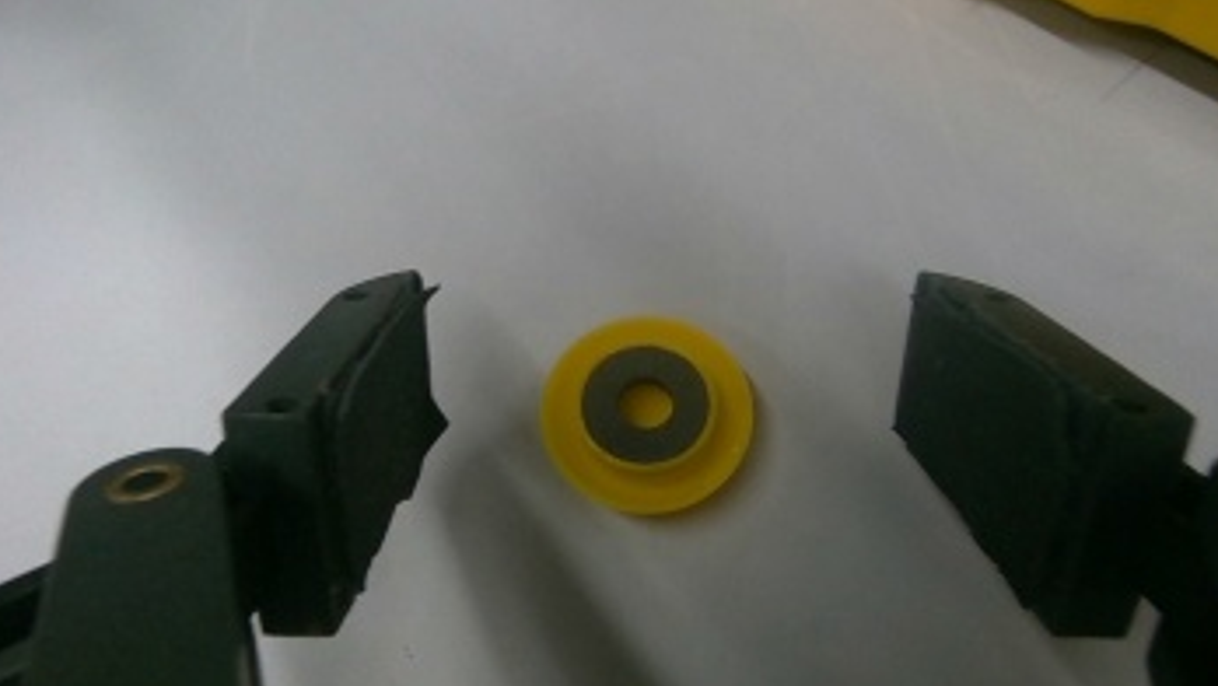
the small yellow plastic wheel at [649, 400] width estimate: 2.9 centimeters
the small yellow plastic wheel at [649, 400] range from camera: 10.7 centimeters
